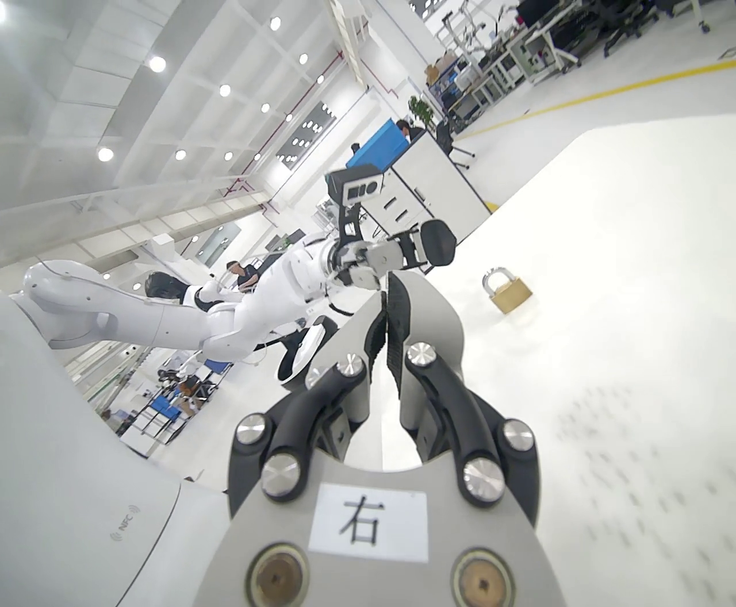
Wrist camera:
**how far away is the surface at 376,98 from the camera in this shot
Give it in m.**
5.653 metres or so.

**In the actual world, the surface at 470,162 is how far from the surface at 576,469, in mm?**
That's roughly 4497 millimetres.

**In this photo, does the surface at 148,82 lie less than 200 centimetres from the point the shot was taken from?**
no

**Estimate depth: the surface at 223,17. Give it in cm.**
Close to 295.5 centimetres.

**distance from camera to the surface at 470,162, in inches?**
The camera is 157.9 inches from the surface at 470,162.

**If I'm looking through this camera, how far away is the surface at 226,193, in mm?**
Depth: 5759 millimetres.

